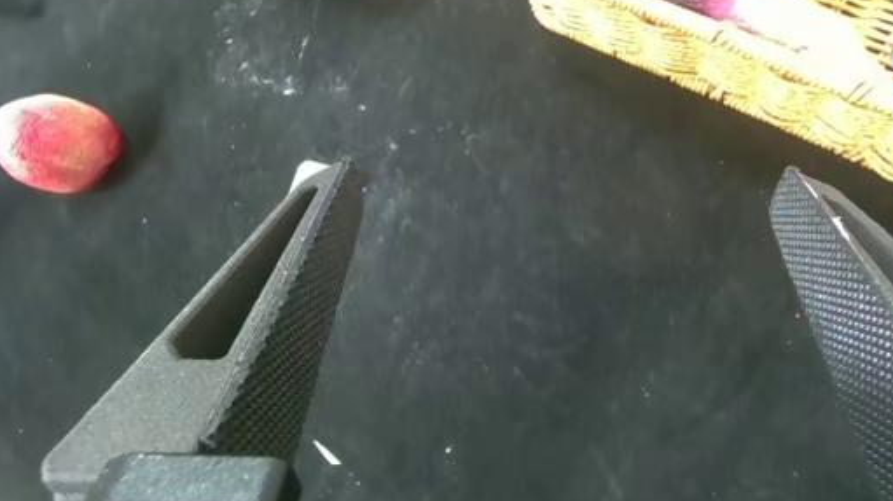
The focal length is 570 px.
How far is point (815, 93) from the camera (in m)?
0.226
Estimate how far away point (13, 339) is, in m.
0.418
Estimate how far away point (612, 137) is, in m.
0.301
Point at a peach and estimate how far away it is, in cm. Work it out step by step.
Pixel: (51, 142)
Edge pixels: (36, 189), (67, 97)
Apparent size = √((67 - 36)² + (189 - 97)²) = 97 px
True size ≈ 6.9 cm
Depth = focal length × true size / apparent size = 570 × 6.9 / 97 = 40.5 cm
